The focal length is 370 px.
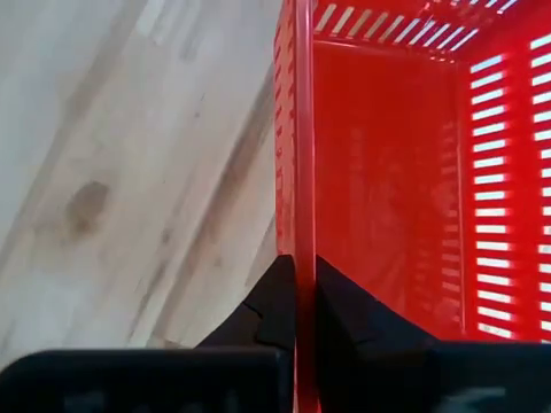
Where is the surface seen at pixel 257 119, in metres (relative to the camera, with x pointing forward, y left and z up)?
(0.248, 0.012, 0.057)

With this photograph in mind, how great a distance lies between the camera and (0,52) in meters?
0.19

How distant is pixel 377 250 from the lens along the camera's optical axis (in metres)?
0.18

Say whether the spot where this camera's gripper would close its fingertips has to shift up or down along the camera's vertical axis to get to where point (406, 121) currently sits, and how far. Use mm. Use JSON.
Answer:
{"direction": "up", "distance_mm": 62}

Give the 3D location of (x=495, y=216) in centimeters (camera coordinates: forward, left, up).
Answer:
(18.6, -10.7, -0.5)

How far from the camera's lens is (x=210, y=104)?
0.772ft

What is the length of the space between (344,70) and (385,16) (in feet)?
0.09

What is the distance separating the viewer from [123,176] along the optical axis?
8.49 inches

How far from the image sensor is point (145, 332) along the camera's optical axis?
22.2cm

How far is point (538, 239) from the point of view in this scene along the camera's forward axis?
170mm

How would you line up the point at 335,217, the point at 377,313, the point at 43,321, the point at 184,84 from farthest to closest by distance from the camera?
the point at 184,84 → the point at 43,321 → the point at 335,217 → the point at 377,313

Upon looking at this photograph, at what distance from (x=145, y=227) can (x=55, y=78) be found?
0.315 feet

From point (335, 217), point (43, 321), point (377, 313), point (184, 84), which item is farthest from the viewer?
point (184, 84)

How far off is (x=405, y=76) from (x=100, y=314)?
211 mm

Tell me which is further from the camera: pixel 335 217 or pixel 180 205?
pixel 180 205

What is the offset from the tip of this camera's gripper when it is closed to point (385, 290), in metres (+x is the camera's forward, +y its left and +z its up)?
(0.074, -0.047, -0.022)

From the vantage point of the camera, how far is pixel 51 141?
20.0 centimetres

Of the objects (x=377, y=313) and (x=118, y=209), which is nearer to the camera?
(x=377, y=313)

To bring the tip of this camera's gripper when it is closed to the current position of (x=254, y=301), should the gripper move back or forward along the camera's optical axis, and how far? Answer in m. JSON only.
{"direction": "back", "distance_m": 0.033}

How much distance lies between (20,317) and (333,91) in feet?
0.67

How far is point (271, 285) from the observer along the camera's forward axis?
0.277ft

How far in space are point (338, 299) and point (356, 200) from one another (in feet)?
0.36

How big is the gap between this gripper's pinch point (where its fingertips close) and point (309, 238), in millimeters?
21

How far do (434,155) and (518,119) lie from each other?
1.52 inches

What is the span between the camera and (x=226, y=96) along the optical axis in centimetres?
23.9

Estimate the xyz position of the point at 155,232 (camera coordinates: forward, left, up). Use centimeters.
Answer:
(22.3, 7.3, -1.6)
